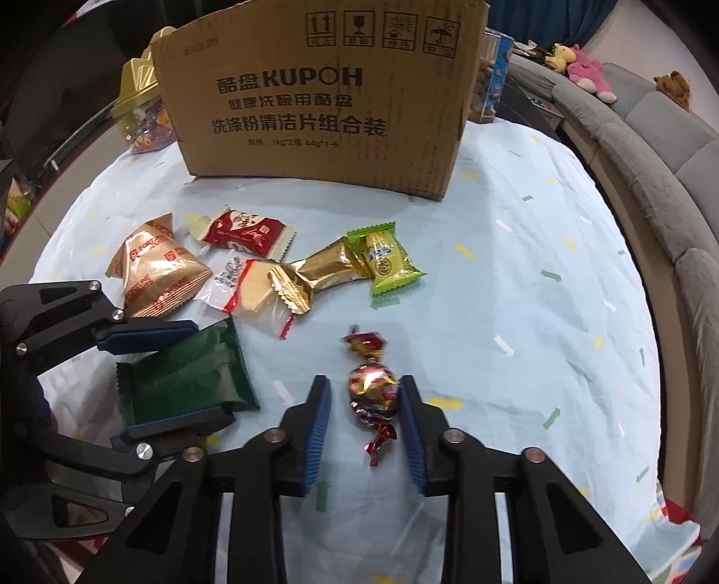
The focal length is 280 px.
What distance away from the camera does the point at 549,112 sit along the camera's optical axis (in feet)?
3.23

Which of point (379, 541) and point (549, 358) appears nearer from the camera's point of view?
point (379, 541)

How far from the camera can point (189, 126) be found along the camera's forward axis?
156 millimetres

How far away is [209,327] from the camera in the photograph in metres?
0.13

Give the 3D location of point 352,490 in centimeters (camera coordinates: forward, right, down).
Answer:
(10.3, -0.5, 8.0)

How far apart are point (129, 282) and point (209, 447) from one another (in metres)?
0.10

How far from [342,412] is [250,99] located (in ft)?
0.66

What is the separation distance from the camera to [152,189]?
21.2 centimetres

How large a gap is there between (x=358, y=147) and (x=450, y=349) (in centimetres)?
14.0

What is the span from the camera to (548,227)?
185 millimetres

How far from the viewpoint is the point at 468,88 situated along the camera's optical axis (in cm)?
11.0

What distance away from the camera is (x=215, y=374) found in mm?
117

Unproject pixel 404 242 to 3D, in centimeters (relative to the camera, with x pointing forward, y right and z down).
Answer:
(16.9, 2.5, -4.2)

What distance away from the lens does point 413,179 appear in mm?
178

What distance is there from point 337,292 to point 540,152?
0.32 meters

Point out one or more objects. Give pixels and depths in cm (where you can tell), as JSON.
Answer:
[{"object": "green packet", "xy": [189, 378], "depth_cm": 11.7}, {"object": "brown cardboard box", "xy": [324, 103], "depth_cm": 13.7}, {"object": "grey sofa", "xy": [652, 157]}]

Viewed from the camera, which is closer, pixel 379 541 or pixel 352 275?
pixel 379 541

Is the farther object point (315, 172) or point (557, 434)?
point (315, 172)
